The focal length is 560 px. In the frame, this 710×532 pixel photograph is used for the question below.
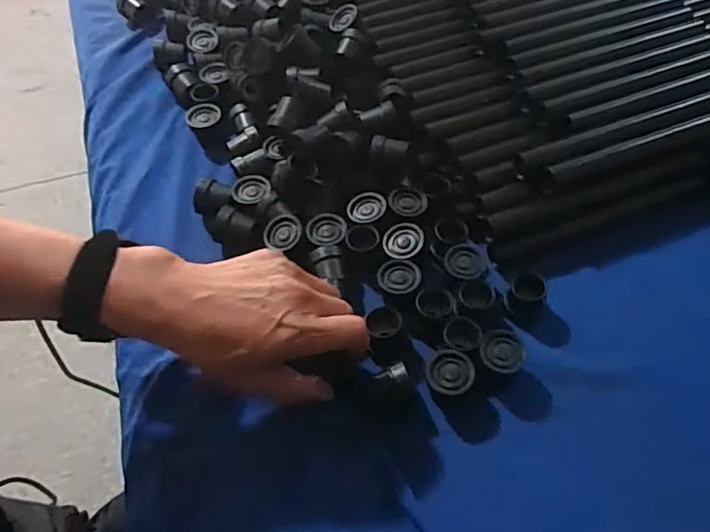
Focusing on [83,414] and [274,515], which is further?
[83,414]

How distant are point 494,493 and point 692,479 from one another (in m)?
0.138

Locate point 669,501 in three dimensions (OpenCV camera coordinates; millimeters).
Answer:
(214, 161, 363)

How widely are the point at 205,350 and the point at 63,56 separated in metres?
2.120

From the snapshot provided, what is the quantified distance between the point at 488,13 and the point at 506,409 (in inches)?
17.41

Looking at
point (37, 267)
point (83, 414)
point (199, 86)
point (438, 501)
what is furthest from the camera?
point (83, 414)

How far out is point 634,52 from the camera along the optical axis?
1.882ft

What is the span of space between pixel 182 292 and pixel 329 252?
0.503 feet

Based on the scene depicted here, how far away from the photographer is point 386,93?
1.823ft

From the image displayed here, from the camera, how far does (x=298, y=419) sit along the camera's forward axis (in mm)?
436

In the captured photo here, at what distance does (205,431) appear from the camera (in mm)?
435

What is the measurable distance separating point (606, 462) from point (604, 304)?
0.137m

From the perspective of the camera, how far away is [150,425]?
1.434ft

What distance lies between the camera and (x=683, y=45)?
58.0 cm

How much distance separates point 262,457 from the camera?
0.423 meters

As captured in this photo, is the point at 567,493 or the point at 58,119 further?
the point at 58,119

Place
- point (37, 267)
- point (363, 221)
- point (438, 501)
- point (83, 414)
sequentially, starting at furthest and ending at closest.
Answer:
point (83, 414), point (363, 221), point (438, 501), point (37, 267)

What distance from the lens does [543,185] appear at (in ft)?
1.593

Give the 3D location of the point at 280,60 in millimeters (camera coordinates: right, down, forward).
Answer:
(-77, -216, 600)

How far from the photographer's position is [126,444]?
43.7 cm

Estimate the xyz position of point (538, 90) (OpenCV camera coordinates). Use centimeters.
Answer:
(18.2, -17.4, 54.3)

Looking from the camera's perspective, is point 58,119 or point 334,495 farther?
point 58,119

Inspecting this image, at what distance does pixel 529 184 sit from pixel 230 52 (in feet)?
1.189
